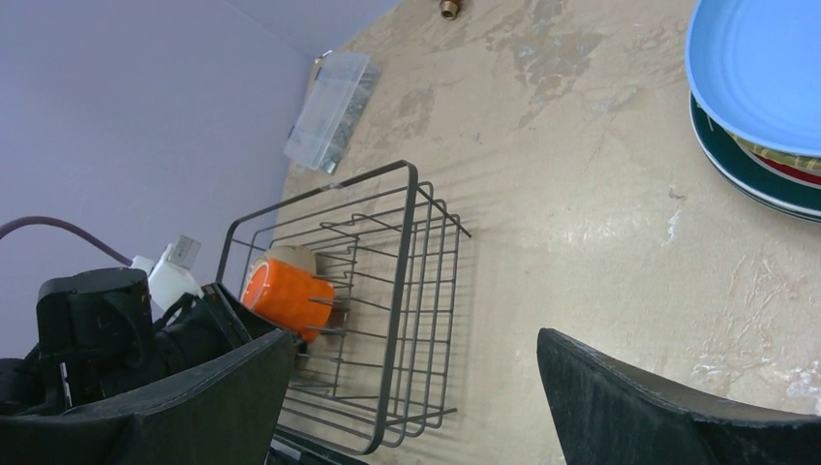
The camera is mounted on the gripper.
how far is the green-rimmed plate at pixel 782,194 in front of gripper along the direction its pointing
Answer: 11.1 centimeters in the pointing direction.
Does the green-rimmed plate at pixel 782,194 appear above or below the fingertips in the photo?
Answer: The green-rimmed plate at pixel 782,194 appears above the fingertips in the photo.
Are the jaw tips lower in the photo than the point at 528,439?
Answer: No.
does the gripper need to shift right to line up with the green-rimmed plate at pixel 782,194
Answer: yes
